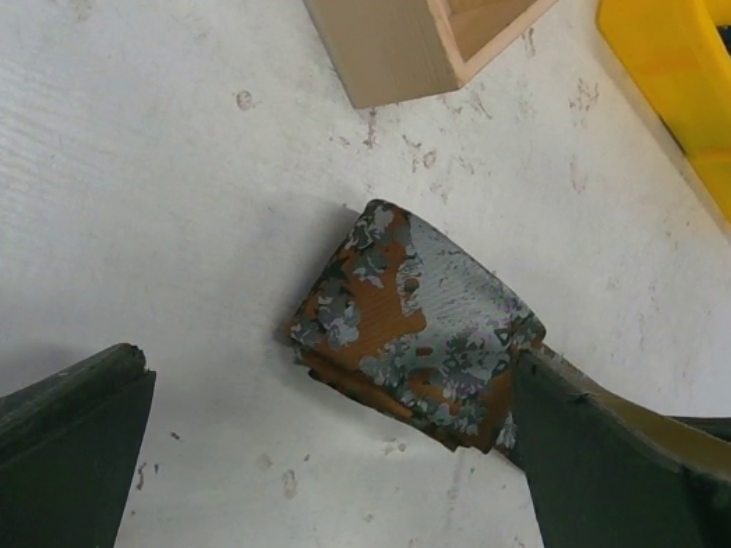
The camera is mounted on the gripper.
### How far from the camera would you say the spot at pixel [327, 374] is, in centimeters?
21.1

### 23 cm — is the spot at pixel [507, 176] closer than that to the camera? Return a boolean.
False

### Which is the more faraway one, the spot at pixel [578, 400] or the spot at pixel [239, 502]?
spot at pixel [239, 502]

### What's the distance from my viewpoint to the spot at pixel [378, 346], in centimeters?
20.3

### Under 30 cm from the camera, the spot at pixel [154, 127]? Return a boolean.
True

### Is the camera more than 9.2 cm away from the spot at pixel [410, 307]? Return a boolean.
True

